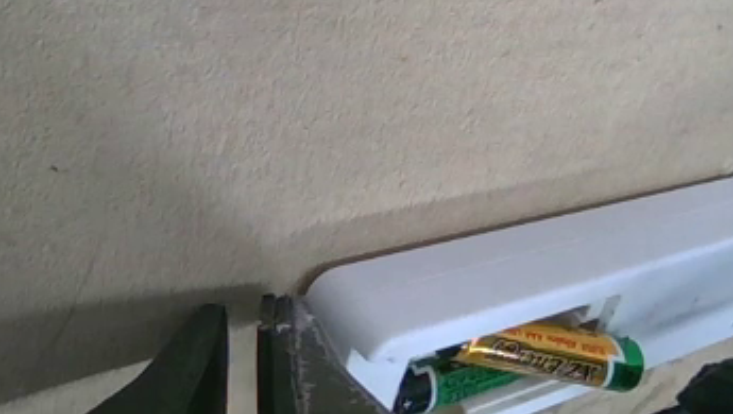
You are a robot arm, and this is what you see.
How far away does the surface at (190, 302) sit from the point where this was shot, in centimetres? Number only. 14.4
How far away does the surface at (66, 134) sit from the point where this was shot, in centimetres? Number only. 11.3
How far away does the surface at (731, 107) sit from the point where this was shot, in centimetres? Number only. 20.6
